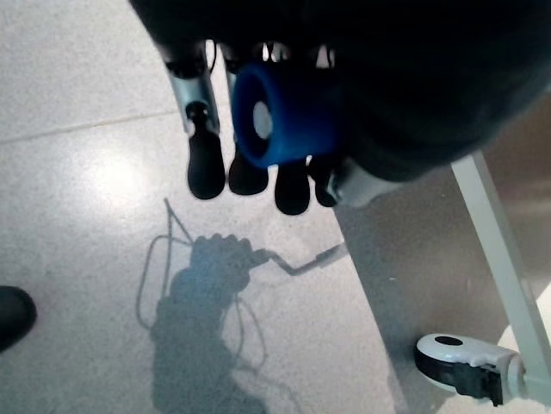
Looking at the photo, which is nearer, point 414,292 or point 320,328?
point 320,328

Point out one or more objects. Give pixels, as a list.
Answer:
- blue cylindrical crank handle (281, 112)

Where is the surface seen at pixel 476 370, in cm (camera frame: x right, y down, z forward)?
(28.6, 21.6, 38.4)

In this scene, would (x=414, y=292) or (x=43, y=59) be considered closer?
(x=43, y=59)

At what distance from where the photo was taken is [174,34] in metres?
0.077

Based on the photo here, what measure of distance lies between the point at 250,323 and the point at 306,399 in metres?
0.163

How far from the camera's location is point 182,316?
1.246 feet

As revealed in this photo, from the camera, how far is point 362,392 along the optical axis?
0.500 metres

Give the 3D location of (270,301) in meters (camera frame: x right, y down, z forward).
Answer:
(-0.015, 0.134, 0.450)

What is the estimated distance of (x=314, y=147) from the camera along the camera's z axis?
0.306 ft

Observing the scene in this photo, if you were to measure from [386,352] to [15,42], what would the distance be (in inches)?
30.39

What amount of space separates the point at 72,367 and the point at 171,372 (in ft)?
0.370

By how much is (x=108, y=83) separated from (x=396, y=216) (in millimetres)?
593

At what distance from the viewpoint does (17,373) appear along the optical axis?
28.9 cm

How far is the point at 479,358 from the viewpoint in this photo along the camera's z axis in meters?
0.395

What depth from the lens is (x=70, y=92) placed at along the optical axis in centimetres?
35.9

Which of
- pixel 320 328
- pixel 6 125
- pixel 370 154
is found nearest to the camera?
pixel 370 154

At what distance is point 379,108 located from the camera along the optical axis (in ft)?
0.211
